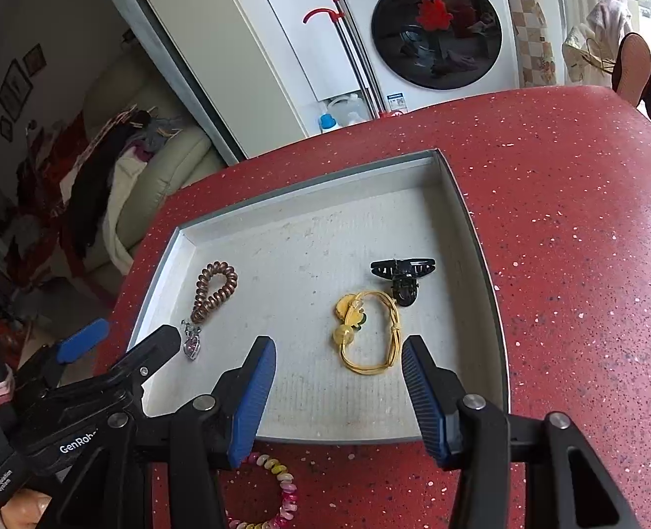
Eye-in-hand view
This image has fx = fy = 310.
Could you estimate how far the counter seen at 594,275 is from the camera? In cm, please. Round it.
About 15 cm.
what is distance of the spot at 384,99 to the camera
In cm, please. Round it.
About 110 cm.
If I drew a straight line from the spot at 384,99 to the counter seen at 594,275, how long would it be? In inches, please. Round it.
About 46 in.
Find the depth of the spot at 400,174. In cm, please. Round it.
About 25 cm.
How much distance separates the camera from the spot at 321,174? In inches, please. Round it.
About 13 in.
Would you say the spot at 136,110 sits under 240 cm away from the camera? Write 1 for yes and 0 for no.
1
